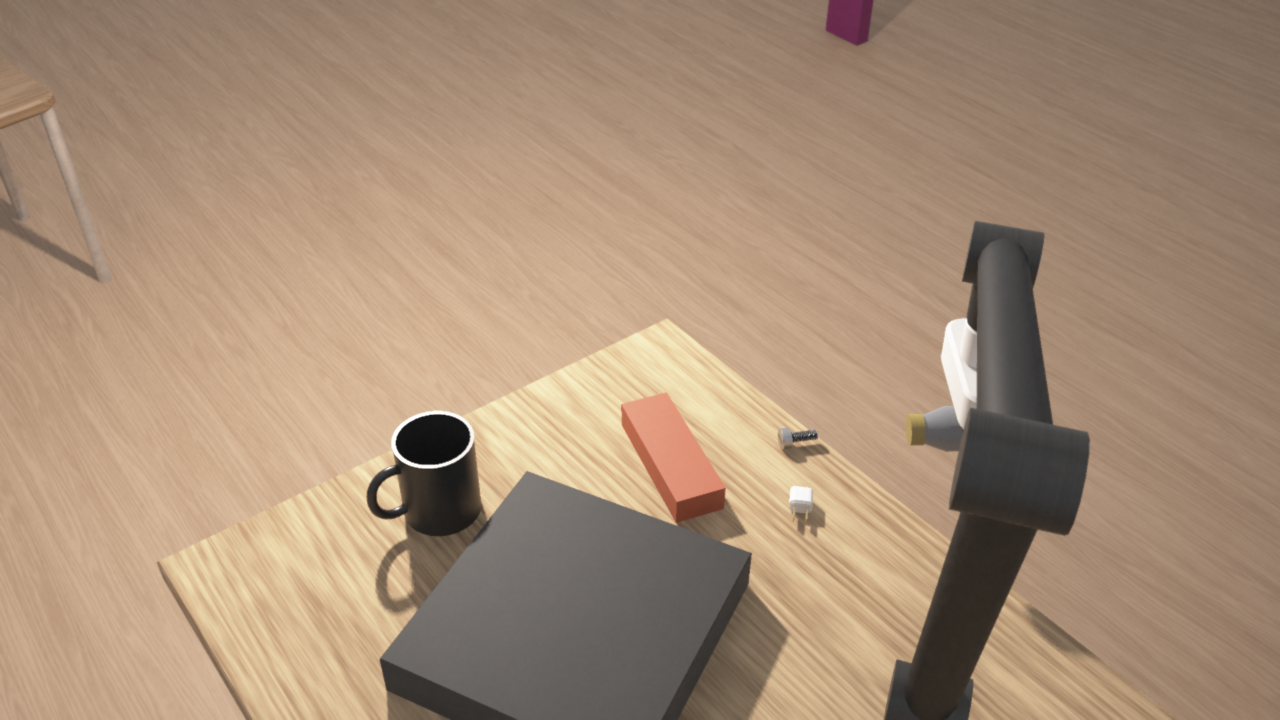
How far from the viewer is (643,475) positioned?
48.52 inches

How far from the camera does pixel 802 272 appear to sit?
2707 mm

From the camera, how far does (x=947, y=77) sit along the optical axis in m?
3.467

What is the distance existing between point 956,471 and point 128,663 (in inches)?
65.75

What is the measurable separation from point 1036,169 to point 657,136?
39.46 inches

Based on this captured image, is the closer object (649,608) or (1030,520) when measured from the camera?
(1030,520)

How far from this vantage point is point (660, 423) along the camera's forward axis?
124.8 centimetres

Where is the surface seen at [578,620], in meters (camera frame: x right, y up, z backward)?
(-0.054, -0.229, -1.030)

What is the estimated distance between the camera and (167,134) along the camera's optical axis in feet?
10.396

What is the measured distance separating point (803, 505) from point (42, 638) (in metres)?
1.384

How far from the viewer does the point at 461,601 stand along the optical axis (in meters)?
1.045

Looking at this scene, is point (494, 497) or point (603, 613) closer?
point (603, 613)

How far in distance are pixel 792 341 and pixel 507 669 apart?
5.291 ft

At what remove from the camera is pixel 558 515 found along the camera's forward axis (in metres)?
1.125

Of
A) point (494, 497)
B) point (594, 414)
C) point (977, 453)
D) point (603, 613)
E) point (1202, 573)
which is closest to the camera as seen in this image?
point (977, 453)

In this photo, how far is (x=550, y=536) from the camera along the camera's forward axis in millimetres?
1105

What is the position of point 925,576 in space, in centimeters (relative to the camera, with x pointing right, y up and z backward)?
(27.6, -20.9, -113.2)
